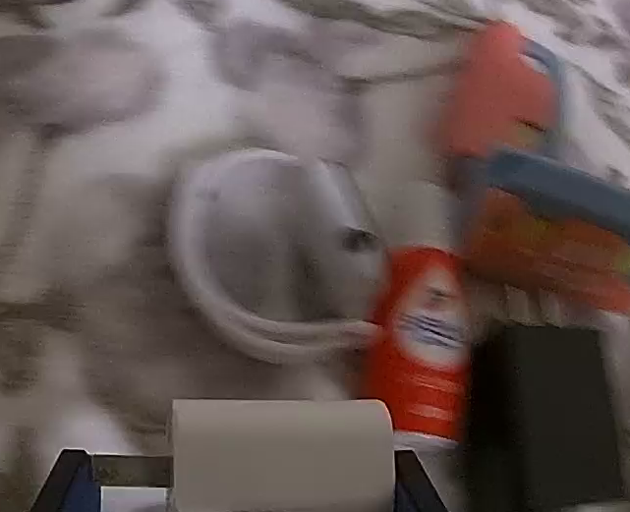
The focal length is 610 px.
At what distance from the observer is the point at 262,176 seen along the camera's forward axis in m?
0.167

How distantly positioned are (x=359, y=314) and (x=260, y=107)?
8.0cm

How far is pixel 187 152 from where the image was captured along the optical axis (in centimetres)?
17.9

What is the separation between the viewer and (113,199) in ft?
0.549

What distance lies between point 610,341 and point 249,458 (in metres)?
0.146

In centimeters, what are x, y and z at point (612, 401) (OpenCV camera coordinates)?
(8.6, 3.9, 15.4)

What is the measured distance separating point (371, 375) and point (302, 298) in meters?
0.030

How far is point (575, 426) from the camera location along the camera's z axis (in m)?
0.147

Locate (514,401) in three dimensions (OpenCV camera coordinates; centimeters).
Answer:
(5.2, 3.6, 14.6)

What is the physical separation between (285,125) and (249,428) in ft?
0.366

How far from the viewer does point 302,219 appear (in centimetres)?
16.5

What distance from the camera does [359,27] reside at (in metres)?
0.216

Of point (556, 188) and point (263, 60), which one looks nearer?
point (556, 188)

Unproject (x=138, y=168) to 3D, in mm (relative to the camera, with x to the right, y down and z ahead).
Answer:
(-52, -27, 173)

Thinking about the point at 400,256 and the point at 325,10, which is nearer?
the point at 400,256

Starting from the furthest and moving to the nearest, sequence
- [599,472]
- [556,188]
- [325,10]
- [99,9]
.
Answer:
[325,10] > [99,9] > [556,188] > [599,472]

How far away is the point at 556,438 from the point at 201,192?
0.373 ft

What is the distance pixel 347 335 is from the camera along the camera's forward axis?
0.147 m

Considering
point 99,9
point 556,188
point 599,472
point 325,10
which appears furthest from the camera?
point 325,10

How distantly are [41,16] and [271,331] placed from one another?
0.461 feet

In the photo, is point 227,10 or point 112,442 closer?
point 112,442

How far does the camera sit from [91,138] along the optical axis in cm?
17.3

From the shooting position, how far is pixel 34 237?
158mm
